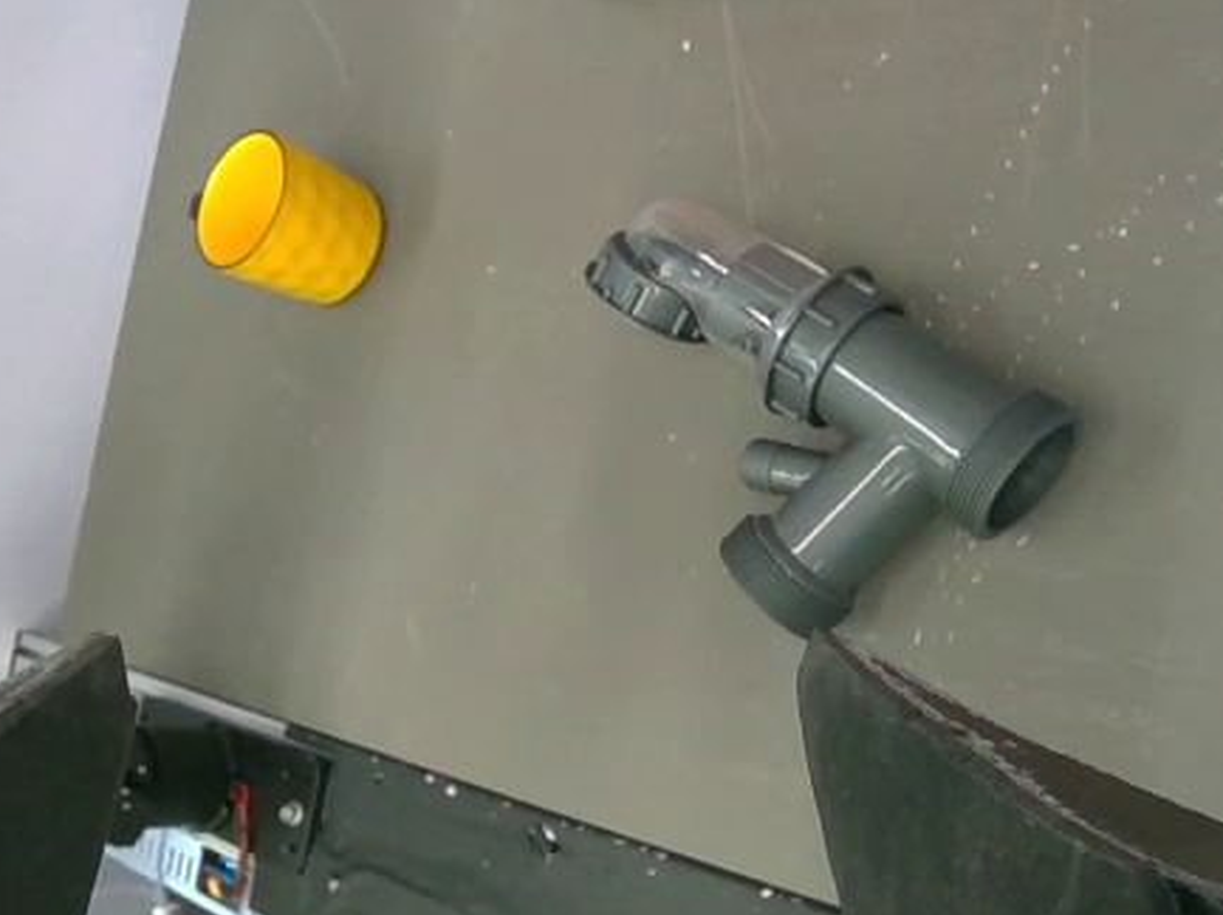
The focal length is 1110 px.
> Determine the length of the small yellow cup at pixel (289, 218).
119 mm.
> Before the grasp: does the small yellow cup at pixel (289, 218) fit within a 120 mm grip aperture? Write 1 for yes and 0 for no.
1
